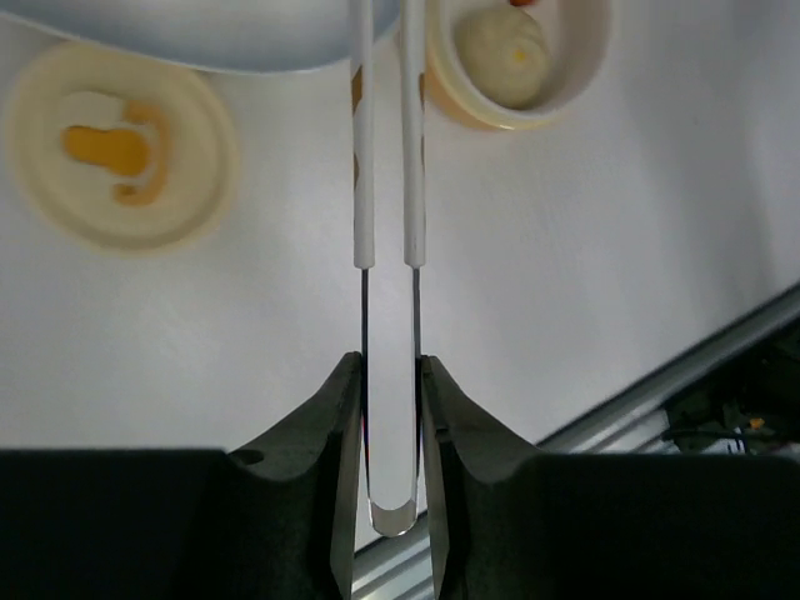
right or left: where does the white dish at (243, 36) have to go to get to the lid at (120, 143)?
left

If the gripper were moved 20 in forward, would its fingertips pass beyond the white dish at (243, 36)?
yep

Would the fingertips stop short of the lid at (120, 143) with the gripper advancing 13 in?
nope

